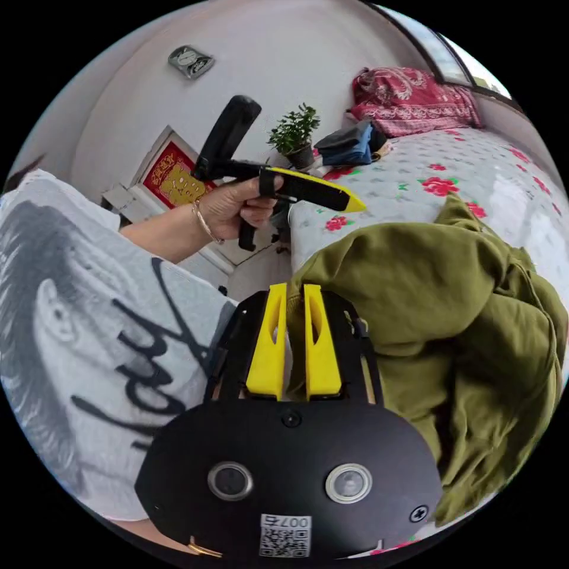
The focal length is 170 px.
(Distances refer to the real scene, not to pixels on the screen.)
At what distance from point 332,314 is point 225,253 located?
2.017 m

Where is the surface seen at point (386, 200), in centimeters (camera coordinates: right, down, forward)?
(27.8, -24.8, 36.7)

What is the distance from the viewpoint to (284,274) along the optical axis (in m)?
1.455

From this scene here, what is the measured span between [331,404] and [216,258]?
2057 millimetres

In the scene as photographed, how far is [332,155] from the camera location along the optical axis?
0.552 m

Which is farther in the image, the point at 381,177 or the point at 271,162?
the point at 271,162

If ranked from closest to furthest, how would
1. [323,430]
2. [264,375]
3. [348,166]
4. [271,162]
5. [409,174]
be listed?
[323,430] < [264,375] < [409,174] < [348,166] < [271,162]

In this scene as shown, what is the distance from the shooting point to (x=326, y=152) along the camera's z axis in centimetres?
55.7

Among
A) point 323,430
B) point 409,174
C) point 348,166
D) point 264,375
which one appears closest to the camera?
point 323,430

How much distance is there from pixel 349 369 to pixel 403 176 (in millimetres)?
622

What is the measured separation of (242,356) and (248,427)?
0.033 meters

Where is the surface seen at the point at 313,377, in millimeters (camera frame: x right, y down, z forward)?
(11, 35, 62)

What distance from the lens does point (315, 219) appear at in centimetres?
48.7

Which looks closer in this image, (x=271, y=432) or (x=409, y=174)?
(x=271, y=432)

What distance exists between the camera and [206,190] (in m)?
1.299

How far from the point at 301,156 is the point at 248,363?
1.057 meters

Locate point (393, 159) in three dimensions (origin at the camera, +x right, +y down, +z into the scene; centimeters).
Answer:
(44.1, -53.6, 45.9)

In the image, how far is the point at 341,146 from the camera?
496 mm

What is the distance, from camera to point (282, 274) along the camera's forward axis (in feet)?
4.811

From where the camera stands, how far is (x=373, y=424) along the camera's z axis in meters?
0.039

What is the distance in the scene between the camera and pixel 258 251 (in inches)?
74.52

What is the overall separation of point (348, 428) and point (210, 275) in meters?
2.027

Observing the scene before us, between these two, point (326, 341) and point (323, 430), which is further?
point (326, 341)
